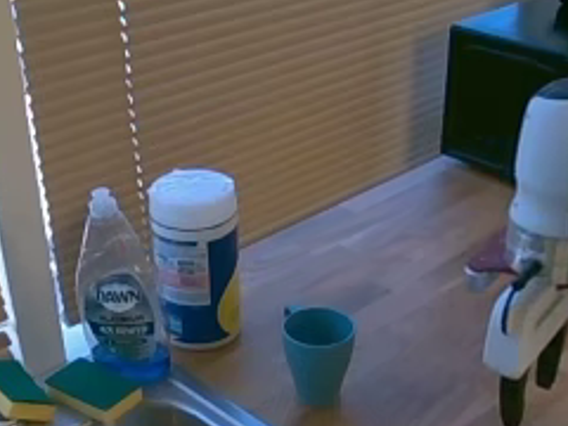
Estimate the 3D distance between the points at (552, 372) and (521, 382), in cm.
11.0
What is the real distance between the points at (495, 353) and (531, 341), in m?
0.037
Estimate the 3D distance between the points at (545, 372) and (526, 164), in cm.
27.7
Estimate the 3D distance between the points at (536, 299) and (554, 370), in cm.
18.3
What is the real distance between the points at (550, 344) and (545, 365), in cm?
2.8
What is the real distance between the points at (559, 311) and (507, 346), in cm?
9.7
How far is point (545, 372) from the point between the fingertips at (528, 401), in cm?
4.2
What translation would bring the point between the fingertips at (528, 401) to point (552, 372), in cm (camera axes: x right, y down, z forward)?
2.9, -2.8, 1.5
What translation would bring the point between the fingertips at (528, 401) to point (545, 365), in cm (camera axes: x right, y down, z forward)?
2.2, -3.6, 1.6
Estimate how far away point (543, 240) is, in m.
0.853
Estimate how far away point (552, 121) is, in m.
0.804
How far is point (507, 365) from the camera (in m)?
0.865
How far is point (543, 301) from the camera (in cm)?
86.7
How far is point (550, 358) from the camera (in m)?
1.004
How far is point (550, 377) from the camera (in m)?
1.015
